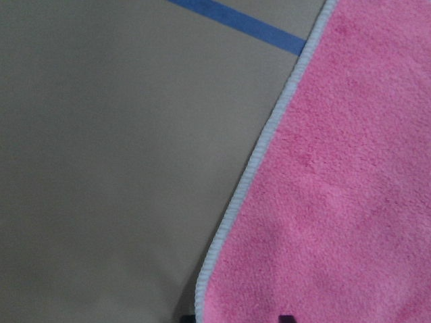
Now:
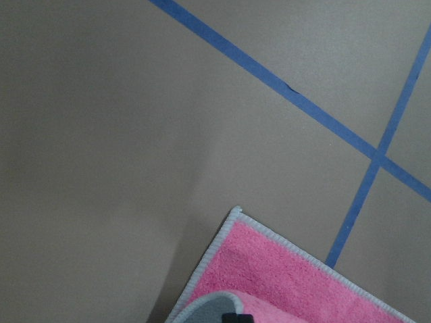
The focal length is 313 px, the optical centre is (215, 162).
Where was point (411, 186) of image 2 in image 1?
out of view
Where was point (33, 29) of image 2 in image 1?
[61, 75]
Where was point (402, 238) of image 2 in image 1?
out of view
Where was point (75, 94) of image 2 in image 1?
[122, 142]
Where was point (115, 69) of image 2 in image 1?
[162, 101]
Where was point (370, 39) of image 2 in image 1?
out of view
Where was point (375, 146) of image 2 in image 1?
out of view
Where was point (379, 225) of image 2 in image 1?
out of view
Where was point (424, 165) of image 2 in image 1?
out of view
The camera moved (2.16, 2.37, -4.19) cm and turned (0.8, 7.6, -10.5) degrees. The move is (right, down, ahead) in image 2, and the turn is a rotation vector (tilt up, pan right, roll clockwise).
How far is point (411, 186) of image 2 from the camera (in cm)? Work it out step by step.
Match in image 1: out of view, so can't triangulate
Depth ≈ 27.2 cm
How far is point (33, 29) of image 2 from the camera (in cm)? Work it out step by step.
Match in image 1: (61, 75)
Lens distortion: small
Corrected for the turn = (61, 75) rotated by (-0.8, -7.6, 10.5) degrees = (27, 41)
Shift in y = 41 - 29 = 12 px
Pixels from centre = 41 - 162 = -121 px
Depth = (focal length × move down - pixels from centre × move ahead) / shift = (313 × 2.37 - (-121) × (-4.19)) / 12 = (741.81 - 506.99) / 12 = 234.82 / 12 = 19.6 cm
